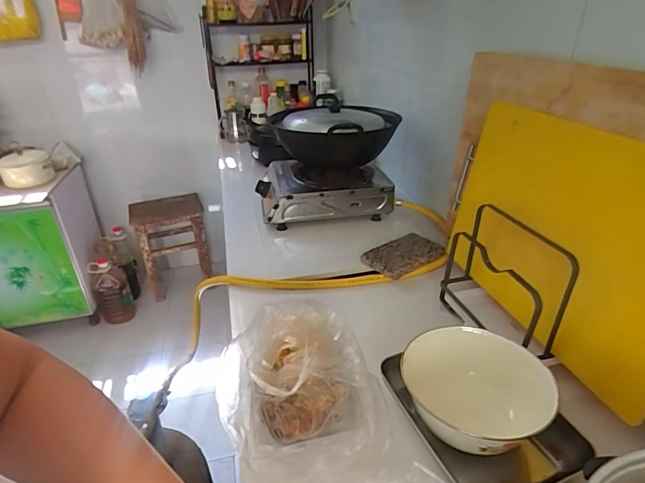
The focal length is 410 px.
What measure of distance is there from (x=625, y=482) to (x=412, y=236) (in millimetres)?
738

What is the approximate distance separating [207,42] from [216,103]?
272 millimetres

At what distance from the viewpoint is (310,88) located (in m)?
1.953

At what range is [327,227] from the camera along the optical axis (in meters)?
1.148

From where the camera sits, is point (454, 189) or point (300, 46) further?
point (300, 46)

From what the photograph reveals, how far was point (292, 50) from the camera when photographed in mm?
1846

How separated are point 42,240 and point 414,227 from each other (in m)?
1.605

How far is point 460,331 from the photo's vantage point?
0.661 metres

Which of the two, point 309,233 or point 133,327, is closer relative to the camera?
point 309,233

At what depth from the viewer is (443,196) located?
4.195 ft

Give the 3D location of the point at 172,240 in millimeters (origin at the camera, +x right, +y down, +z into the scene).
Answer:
(-907, -7, 2463)

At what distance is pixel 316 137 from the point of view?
39.81 inches

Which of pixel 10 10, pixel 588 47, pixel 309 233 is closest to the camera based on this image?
pixel 588 47

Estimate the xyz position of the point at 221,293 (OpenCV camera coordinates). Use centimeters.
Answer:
(-53.7, 28.1, 216.8)

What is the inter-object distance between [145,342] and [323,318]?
170.2 cm

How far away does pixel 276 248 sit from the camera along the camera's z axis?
116.1cm

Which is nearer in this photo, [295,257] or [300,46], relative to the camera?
[295,257]

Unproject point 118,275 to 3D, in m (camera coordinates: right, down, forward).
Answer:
(-1.015, 0.173, 2.023)

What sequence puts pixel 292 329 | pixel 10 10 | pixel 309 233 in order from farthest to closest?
pixel 10 10
pixel 309 233
pixel 292 329

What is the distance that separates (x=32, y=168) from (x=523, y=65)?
1.887 metres

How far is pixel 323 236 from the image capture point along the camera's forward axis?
3.750 ft

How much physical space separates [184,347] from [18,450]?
182.1cm

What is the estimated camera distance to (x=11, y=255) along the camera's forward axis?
1771 mm
